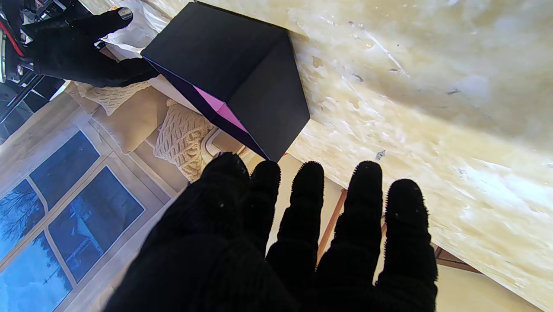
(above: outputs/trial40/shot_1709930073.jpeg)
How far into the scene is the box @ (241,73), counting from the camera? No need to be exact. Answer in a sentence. As far as I can tell, the box @ (241,73) is 18 cm from the camera.
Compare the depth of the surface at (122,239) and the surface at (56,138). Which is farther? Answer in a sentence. Between the surface at (122,239) and the surface at (56,138), the greater distance from the camera belongs to the surface at (56,138).
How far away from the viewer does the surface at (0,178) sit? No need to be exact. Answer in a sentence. The camera's distance to the surface at (0,178) comes out to 73 cm.
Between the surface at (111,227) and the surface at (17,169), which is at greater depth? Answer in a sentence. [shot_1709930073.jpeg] Ranking the surface at (111,227) and the surface at (17,169) by depth, the farther comes out as the surface at (17,169).
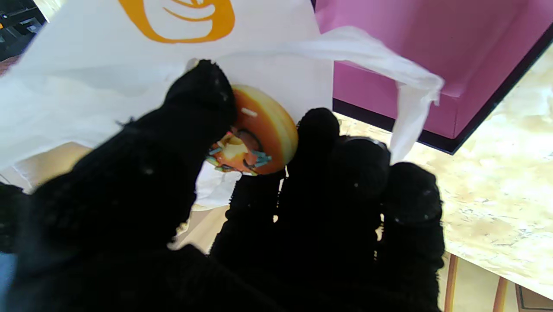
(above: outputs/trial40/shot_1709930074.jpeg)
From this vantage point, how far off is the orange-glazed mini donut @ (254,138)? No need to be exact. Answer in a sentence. From the lens, the orange-glazed mini donut @ (254,138) is about 10 cm away.
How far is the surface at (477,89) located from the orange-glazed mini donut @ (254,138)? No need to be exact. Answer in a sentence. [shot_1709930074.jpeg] Between the surface at (477,89) and the orange-glazed mini donut @ (254,138), the distance is 18 cm.
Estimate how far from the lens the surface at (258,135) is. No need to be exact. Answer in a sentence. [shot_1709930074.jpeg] The photo places the surface at (258,135) at a depth of 10 cm.
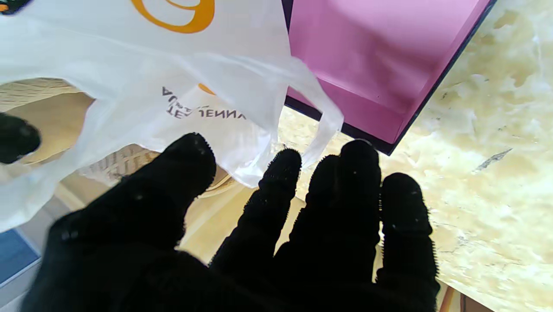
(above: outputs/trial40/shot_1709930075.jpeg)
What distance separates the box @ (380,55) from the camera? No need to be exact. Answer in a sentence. The photo places the box @ (380,55) at a depth of 23 cm.
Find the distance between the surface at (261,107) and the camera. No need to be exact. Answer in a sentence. The camera's distance to the surface at (261,107) comes out to 15 cm.
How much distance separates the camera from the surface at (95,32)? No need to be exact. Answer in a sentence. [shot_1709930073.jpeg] Measured from the camera, the surface at (95,32) is 30 cm away.
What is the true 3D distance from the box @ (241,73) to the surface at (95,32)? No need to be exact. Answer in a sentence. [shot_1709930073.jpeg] The straight-line distance between the box @ (241,73) and the surface at (95,32) is 26 cm.
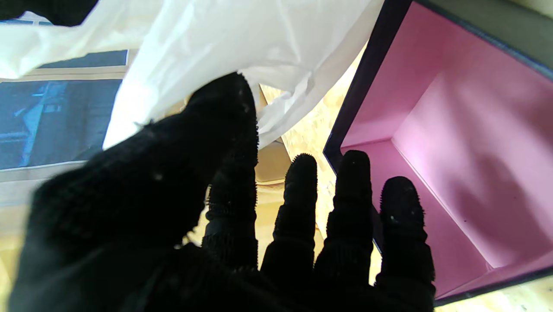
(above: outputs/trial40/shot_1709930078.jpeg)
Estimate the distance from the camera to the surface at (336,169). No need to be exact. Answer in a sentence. Seen from the camera, the surface at (336,169) lies at a depth of 20 cm.
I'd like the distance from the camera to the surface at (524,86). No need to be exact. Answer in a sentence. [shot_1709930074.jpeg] Looking through the camera, the surface at (524,86) is about 18 cm away.
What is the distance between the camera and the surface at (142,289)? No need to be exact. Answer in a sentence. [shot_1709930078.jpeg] The estimated depth of the surface at (142,289) from the camera is 4 cm.
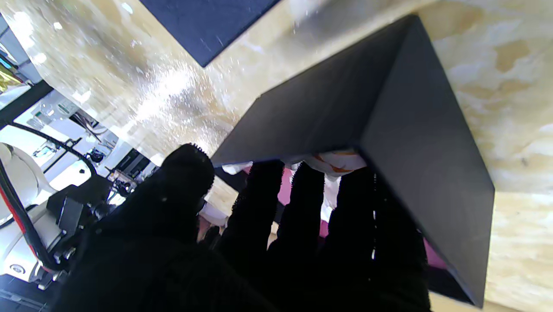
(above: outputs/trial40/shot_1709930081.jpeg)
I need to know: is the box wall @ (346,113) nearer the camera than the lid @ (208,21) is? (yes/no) Yes.
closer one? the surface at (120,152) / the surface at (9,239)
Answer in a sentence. Of the surface at (120,152) and the surface at (9,239), the lower depth value goes to the surface at (9,239).
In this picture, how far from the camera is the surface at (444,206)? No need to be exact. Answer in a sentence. Relative to the camera, the surface at (444,206) sits at a depth of 10 cm.
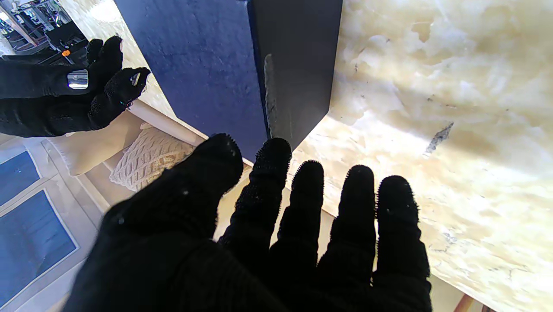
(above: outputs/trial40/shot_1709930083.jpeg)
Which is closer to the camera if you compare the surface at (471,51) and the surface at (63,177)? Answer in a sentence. Checking the surface at (471,51) against the surface at (63,177), the one with less depth is the surface at (471,51).
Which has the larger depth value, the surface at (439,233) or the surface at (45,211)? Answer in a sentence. In this photo, of the surface at (439,233) and the surface at (45,211), the more distant one is the surface at (45,211).
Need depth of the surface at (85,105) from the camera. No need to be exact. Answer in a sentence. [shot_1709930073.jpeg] The depth of the surface at (85,105) is 81 cm.
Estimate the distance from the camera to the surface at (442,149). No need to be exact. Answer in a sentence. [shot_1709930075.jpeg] The z-distance from the camera to the surface at (442,149) is 25 cm.
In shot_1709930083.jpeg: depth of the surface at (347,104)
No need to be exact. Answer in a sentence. The range from the camera to the surface at (347,104) is 21 cm.
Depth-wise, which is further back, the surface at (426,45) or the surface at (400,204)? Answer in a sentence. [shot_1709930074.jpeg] Of the surface at (426,45) and the surface at (400,204), the camera is farther from the surface at (426,45).
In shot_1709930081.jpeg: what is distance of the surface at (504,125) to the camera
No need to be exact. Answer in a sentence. In camera coordinates, the surface at (504,125) has a depth of 12 cm.
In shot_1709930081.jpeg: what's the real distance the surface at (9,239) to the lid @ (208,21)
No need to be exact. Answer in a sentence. The vector from the surface at (9,239) to the lid @ (208,21) has a length of 24 cm.
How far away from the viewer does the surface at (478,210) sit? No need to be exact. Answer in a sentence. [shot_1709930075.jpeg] Measured from the camera, the surface at (478,210) is 27 cm away.
